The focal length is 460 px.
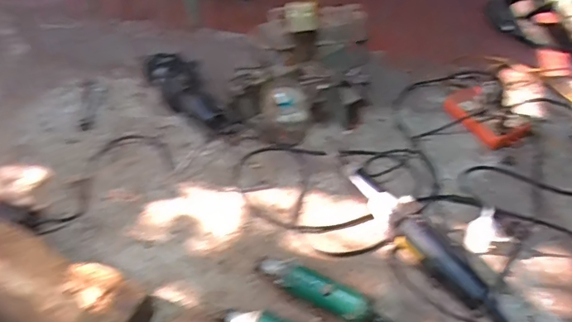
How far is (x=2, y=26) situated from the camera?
1.345 metres

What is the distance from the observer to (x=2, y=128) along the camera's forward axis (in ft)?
3.623

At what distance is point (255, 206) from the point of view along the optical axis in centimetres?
87.8

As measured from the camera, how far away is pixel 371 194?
2.739 feet

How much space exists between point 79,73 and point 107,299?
2.420 ft

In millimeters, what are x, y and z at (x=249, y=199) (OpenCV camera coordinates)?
(-69, 73, 890)

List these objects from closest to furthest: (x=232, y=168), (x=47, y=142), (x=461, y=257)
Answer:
(x=461, y=257) < (x=232, y=168) < (x=47, y=142)

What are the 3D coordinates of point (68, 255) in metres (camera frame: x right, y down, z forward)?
(-0.379, 0.165, 0.826)

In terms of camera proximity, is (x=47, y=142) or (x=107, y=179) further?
(x=47, y=142)

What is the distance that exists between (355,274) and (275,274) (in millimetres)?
144

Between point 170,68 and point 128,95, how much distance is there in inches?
4.75

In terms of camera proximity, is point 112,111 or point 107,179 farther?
point 112,111

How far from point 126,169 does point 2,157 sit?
0.302 meters

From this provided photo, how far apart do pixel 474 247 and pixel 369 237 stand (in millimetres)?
184

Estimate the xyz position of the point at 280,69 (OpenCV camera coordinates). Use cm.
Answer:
(-1.2, -20.0, 103.0)

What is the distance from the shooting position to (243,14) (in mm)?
1616

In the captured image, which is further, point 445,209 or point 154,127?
point 154,127

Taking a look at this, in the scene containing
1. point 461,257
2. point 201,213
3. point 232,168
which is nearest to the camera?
point 461,257

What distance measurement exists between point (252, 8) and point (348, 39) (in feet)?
1.984

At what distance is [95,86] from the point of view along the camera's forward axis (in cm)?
116.7

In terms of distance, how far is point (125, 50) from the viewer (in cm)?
122.6

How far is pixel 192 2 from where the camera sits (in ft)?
4.793

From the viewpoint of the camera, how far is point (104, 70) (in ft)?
3.933
